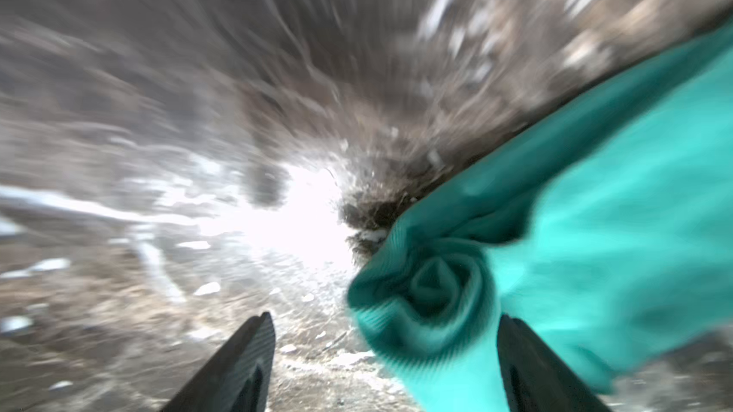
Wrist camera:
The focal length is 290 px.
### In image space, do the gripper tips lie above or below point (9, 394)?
above

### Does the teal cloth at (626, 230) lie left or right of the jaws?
right

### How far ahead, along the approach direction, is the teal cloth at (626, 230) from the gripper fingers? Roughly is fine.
approx. 7 cm

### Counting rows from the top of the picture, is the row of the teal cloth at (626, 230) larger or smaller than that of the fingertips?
smaller

